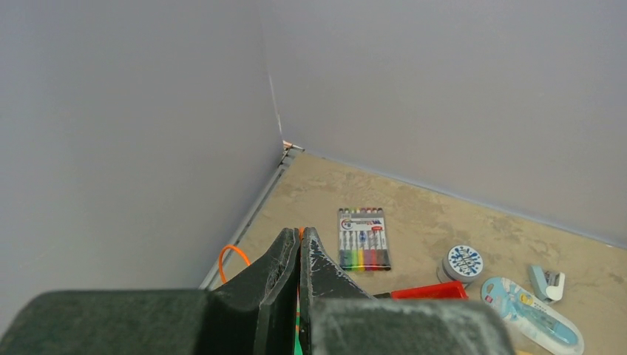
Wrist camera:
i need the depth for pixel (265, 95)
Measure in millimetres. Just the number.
706
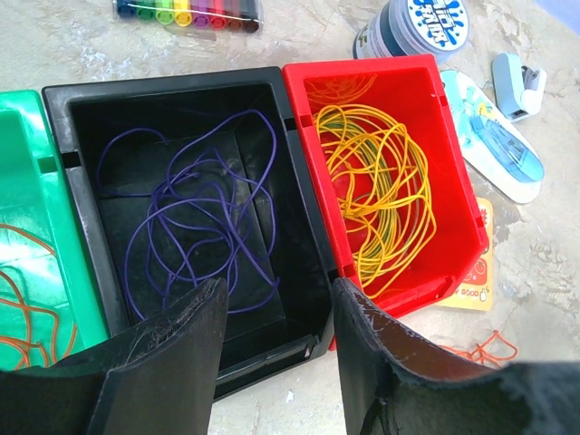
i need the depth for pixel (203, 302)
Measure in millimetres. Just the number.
113
